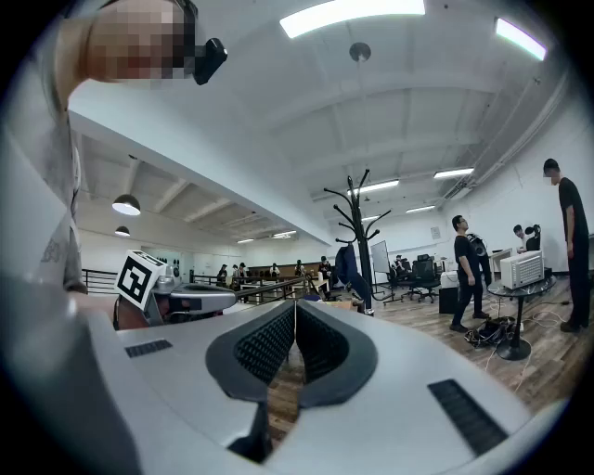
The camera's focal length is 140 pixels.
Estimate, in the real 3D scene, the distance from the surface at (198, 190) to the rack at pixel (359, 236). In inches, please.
Around 188.7 in.

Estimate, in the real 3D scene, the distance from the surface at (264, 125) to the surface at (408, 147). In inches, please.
Around 129.8 in.

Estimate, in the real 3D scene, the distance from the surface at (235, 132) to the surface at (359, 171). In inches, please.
Around 124.4 in.

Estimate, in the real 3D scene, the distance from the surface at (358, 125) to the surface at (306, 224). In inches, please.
Around 103.1 in.

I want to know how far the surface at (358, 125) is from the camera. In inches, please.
Around 89.1 in.

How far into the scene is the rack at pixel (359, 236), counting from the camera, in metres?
Around 0.703 m.

